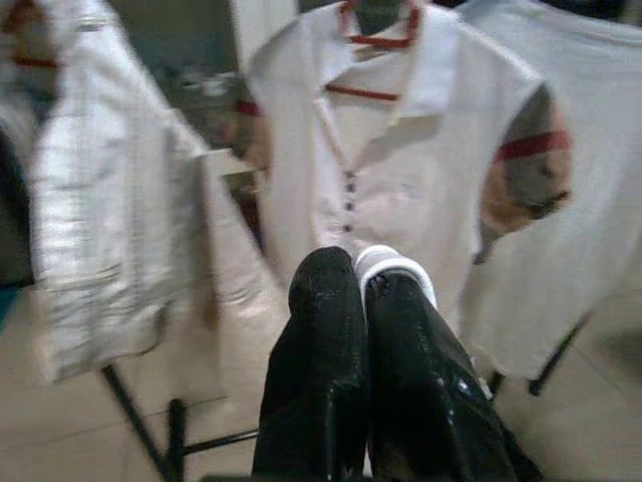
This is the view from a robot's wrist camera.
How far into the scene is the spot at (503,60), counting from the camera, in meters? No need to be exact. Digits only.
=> 0.37
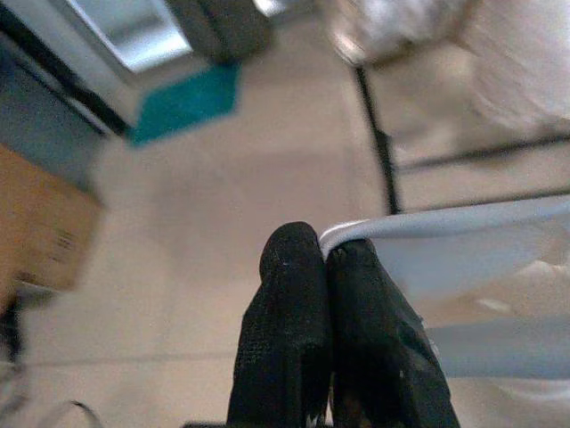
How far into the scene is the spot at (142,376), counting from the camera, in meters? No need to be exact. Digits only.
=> 0.88
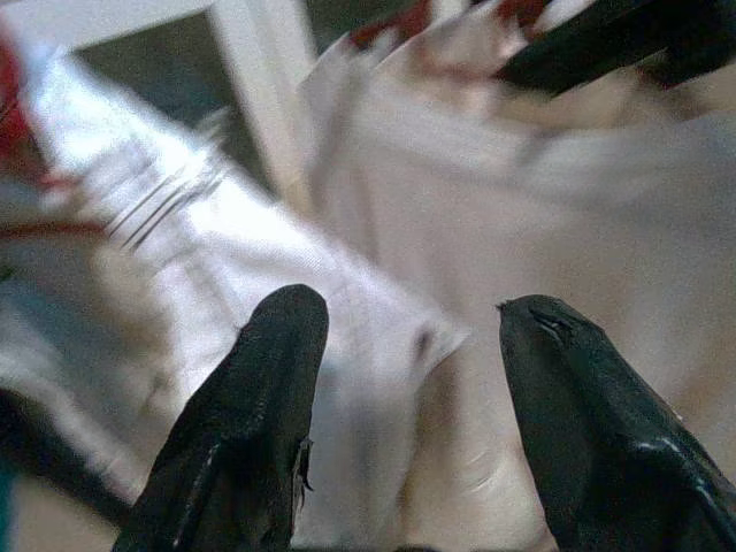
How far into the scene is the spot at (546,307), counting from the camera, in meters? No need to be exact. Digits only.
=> 0.09
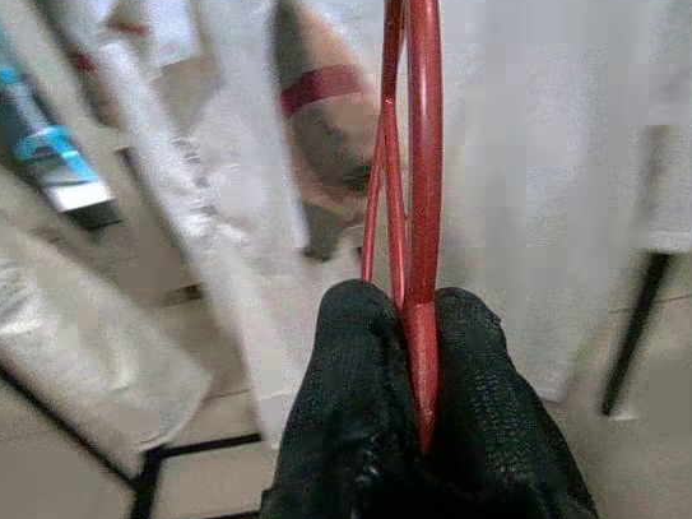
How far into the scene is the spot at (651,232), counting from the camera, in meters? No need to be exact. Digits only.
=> 0.39
